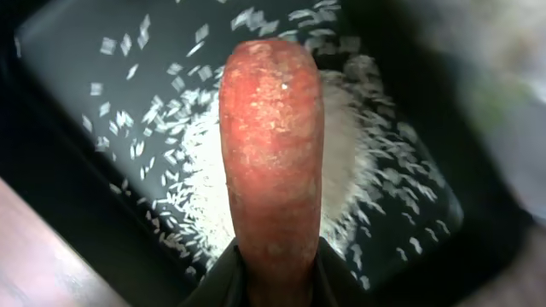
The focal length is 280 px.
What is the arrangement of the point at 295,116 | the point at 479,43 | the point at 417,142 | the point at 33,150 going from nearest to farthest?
1. the point at 295,116
2. the point at 479,43
3. the point at 33,150
4. the point at 417,142

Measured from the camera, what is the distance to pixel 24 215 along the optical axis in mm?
166

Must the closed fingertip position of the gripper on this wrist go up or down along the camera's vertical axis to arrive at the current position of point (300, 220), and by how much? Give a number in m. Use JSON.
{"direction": "up", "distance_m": 0.017}

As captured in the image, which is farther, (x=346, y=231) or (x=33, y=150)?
(x=346, y=231)

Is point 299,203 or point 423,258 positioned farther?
point 423,258

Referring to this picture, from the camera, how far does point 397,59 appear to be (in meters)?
0.151

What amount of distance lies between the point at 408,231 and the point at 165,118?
16.9 centimetres

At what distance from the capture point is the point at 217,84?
15.9cm

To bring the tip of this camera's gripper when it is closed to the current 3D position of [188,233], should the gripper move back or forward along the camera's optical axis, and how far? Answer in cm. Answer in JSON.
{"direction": "forward", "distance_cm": 7.6}

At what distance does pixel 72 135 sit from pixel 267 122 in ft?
0.492

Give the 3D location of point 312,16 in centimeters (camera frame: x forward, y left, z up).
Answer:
(15.7, -2.1, 7.8)

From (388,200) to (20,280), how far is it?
23.7cm

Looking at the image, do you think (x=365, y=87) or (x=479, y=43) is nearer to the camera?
(x=479, y=43)

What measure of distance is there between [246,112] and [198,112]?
0.349ft

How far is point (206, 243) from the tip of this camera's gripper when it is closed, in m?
0.092

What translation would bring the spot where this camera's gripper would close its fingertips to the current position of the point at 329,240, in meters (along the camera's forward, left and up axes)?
(0.083, -0.036, -0.022)

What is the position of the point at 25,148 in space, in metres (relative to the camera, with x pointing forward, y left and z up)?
(0.138, 0.126, 0.003)

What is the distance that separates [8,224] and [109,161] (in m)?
0.074

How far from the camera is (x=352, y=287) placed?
6.4cm

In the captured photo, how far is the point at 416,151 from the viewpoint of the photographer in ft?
0.568

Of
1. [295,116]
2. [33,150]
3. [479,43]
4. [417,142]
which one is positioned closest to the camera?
[295,116]

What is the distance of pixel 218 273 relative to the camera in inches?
2.78

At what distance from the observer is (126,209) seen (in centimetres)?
16.6

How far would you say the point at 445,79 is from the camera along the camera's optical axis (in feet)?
0.452

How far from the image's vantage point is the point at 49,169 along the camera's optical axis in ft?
0.469

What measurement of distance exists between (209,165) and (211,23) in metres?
0.081

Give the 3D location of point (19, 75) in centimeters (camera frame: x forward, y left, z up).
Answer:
(15.1, 14.1, 4.3)
